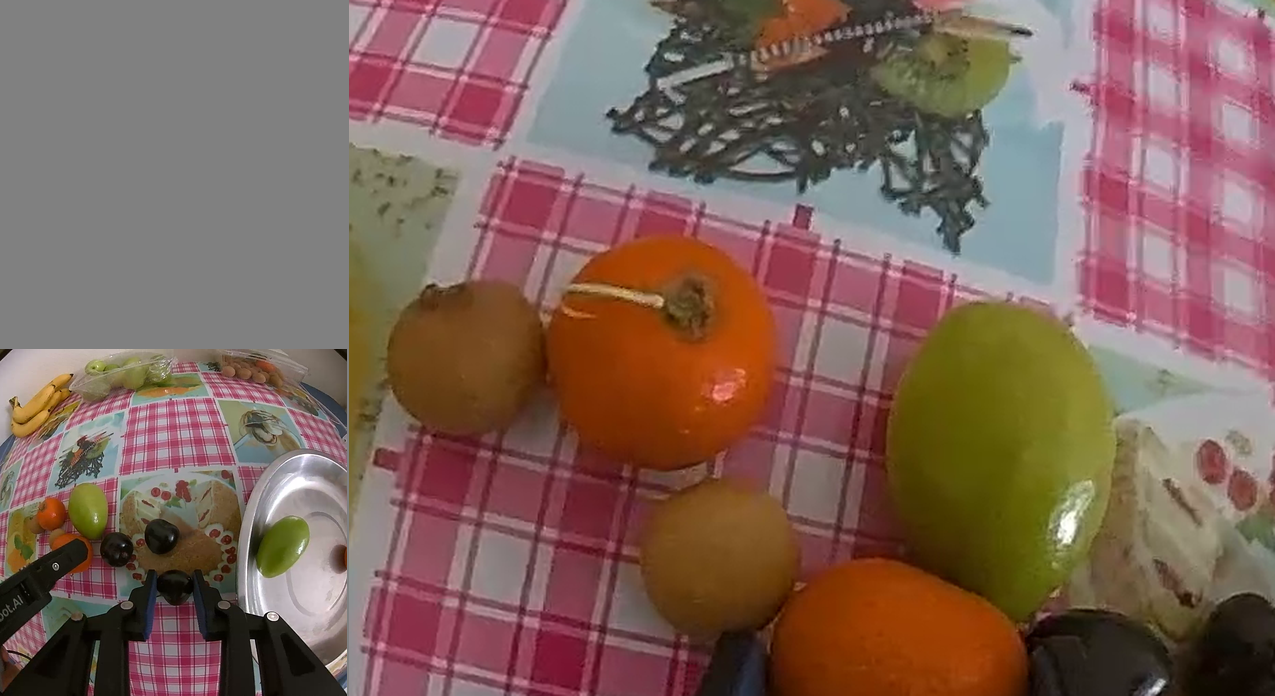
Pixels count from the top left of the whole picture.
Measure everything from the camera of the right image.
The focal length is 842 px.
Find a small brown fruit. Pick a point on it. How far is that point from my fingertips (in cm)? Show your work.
Where the fingertips would meet: pixel (887, 653), depth ≈ 13.1 cm
Small brown fruit: pixel (722, 554), depth ≈ 12.1 cm
Forward = object depth - fingertip depth = 12.1 - 13.1 = -1.0 cm
Right of the fingertips ≈ -2.4 cm
Down from the fingertips ≈ -1.7 cm
Total distance = √(forward² + right² + down²) = √((-1.0)² + (-2.4)² + (-1.7)²) = 3.1 cm
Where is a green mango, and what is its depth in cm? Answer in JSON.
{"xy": [998, 455], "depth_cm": 13.0}
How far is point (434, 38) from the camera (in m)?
0.14
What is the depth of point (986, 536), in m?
0.13
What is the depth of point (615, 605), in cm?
13.5
